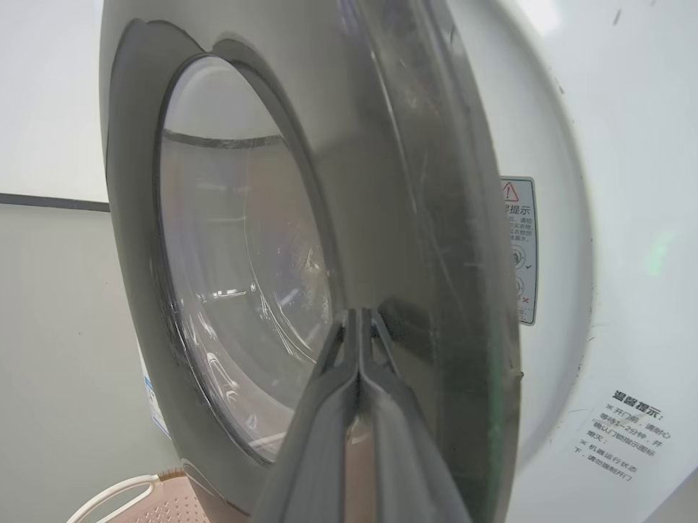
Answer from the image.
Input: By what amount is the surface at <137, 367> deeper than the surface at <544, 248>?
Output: roughly 591 mm
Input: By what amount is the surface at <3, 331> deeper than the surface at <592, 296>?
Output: roughly 632 mm
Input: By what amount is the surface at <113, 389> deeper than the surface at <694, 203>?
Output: roughly 584 mm
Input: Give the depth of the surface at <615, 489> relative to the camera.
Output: roughly 168 mm
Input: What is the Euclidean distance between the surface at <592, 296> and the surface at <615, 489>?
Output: roughly 95 mm
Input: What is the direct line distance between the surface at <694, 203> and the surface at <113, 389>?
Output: roughly 893 mm
